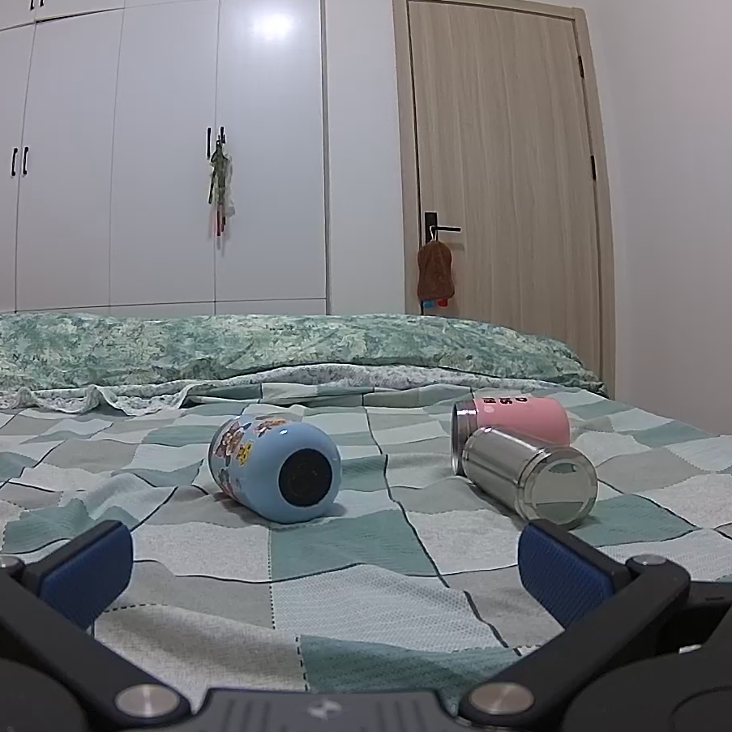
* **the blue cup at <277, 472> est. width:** 0.081m
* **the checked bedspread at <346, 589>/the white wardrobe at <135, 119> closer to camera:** The checked bedspread
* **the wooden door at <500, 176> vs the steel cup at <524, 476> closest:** The steel cup
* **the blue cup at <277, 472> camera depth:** 0.446m
